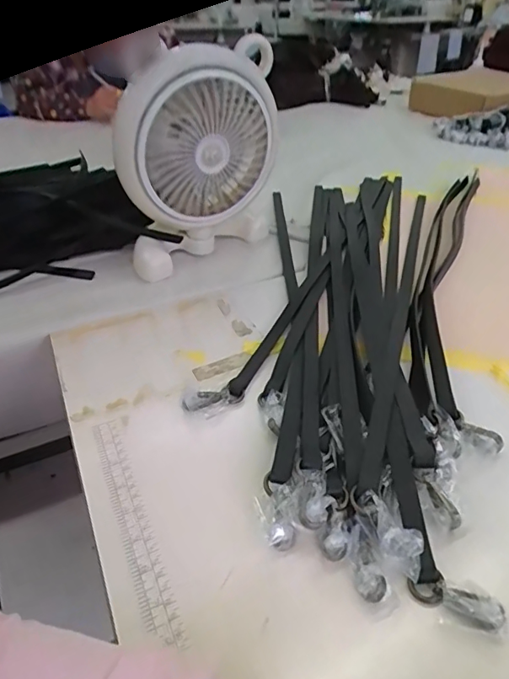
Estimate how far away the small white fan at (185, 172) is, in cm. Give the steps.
Edge pixels: (161, 42), (160, 281)
Actual span ~ 32.6 cm
Span in pixels = sqrt((161 - 160)**2 + (281 - 42)**2) = 239 px
Focal length ~ 500 px
Distance = focal length * actual span / span in pixels = 500 * 32.6 / 239 = 68.2 cm
